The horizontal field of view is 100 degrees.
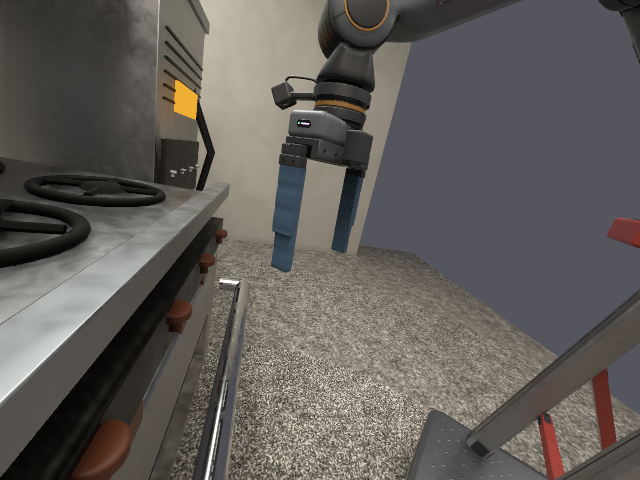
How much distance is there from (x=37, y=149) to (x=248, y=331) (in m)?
1.251

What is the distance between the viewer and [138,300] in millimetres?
299

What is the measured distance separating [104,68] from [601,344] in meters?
1.832

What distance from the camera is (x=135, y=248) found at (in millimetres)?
340

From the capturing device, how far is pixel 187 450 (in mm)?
943

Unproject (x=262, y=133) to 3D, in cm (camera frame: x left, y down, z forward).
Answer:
(59.1, -109.5, 277.6)

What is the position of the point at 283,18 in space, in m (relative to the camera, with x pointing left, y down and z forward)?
(0.338, -2.053, 2.502)

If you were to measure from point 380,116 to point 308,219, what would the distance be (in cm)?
137.8

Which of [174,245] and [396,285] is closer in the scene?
[174,245]

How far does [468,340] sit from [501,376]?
0.348m

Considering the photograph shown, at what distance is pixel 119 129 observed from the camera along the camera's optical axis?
1.069 metres

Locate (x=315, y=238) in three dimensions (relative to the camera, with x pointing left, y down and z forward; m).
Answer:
(0.054, -0.018, 3.248)

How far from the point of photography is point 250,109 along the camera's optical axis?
268.7 cm

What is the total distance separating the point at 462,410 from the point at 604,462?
3.383ft

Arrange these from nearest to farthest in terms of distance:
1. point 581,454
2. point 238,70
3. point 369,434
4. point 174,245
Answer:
point 174,245, point 369,434, point 581,454, point 238,70

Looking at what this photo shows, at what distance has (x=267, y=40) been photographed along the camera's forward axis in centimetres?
253.3

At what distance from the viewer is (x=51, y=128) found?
102.8cm

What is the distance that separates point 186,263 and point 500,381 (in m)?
1.933

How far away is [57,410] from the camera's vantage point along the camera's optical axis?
259 mm

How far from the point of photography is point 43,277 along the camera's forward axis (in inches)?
12.57

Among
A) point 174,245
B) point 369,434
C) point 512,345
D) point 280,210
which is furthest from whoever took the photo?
point 512,345

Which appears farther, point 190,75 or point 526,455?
point 190,75

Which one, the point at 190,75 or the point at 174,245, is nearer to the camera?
the point at 174,245
